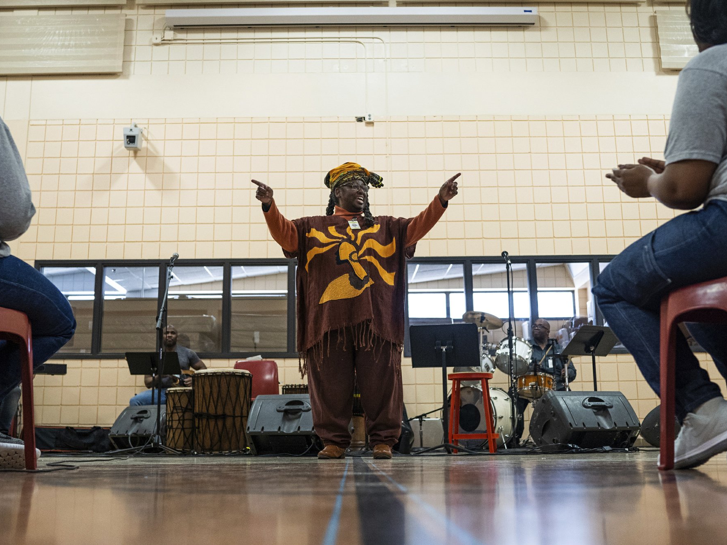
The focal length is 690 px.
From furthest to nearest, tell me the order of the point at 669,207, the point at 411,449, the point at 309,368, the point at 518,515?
the point at 411,449
the point at 309,368
the point at 669,207
the point at 518,515

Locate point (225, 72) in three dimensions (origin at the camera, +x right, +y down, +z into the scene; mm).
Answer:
(-1581, -2298, 7846)

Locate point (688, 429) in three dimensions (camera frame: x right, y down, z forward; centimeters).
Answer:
(72, 35, 152)

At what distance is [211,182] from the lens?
7.54 m

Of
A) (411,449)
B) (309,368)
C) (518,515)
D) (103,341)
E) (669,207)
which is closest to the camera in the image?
(518,515)

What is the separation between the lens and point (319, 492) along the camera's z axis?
0.93 meters

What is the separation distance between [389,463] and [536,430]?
2.95 m

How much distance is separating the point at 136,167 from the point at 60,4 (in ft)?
7.46

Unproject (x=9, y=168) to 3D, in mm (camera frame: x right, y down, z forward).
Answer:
(-934, -274, 1798)

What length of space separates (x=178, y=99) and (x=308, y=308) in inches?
212

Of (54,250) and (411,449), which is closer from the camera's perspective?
(411,449)

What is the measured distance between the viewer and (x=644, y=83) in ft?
25.9

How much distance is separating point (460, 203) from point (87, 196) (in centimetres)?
410

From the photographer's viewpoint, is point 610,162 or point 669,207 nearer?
point 669,207

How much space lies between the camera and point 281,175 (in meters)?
7.54

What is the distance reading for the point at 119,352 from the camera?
23.6 ft

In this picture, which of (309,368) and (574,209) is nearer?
(309,368)

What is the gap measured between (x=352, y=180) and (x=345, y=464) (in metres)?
1.60

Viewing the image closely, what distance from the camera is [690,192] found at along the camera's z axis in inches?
59.5

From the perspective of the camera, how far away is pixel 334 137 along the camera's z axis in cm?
764

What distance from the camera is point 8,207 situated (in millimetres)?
1776

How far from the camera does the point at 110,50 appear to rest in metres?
7.83

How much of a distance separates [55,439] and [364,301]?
4.76m
